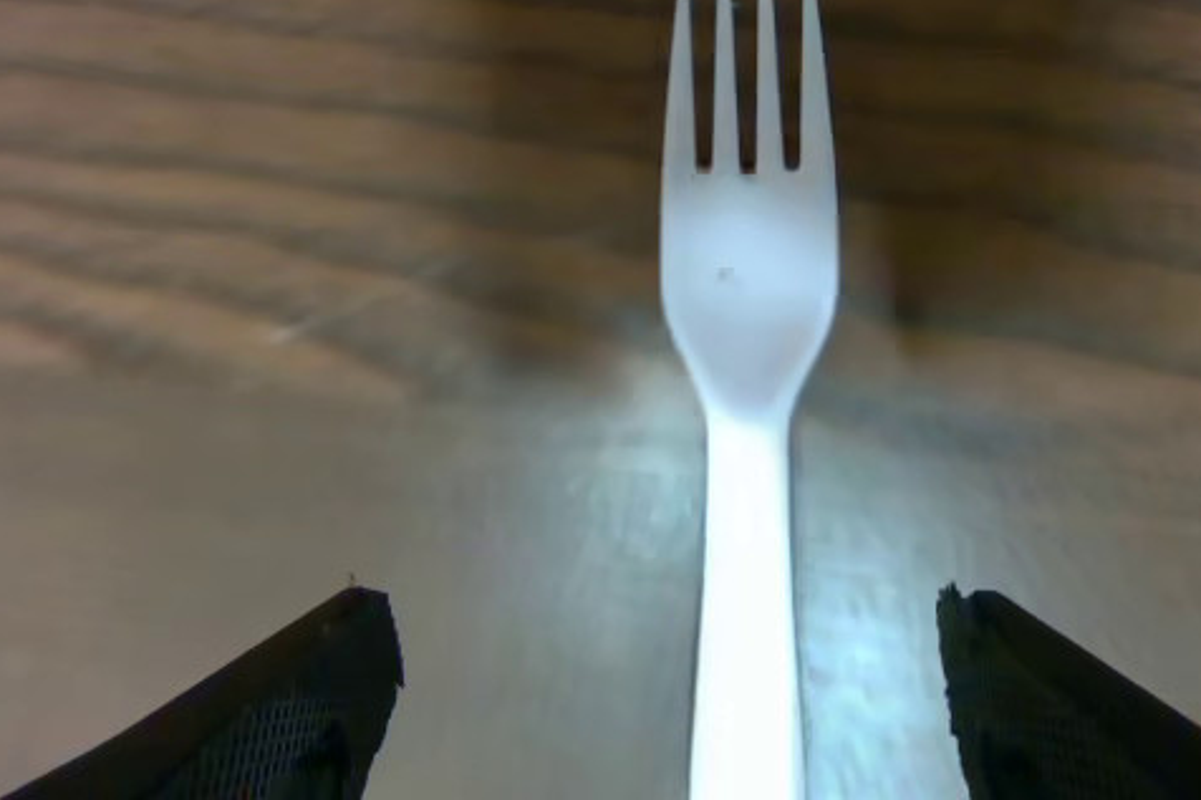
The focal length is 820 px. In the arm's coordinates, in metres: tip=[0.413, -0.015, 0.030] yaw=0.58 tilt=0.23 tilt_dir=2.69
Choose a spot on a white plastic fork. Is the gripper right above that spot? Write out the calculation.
White plastic fork: at (748, 400)
Where the gripper would land: (679, 498)
Offset right in the picture ≈ 0.009 m
Offset up in the picture ≈ 0.018 m
Picture right, in the arm's axes = (cos(yaw), sin(yaw)) = (cos(0.58), sin(0.58)) = (0.836, 0.548)
Picture up, in the arm's axes = (-sin(yaw), cos(yaw)) = (-0.548, 0.836)
Move = offset right × picture right + offset up × picture up = 0.009 × (0.836, 0.548) + 0.018 × (-0.548, 0.836) = (-0.002, 0.020) m
Goal = tip + move = (0.413, -0.015) + (-0.002, 0.020) = (0.411, 0.005) m
Distance to move = √((-0.002)² + 0.020²) = 0.02010 m
Lined up (within 0.02 m)? 0.02010 ≥ 0.02, so no
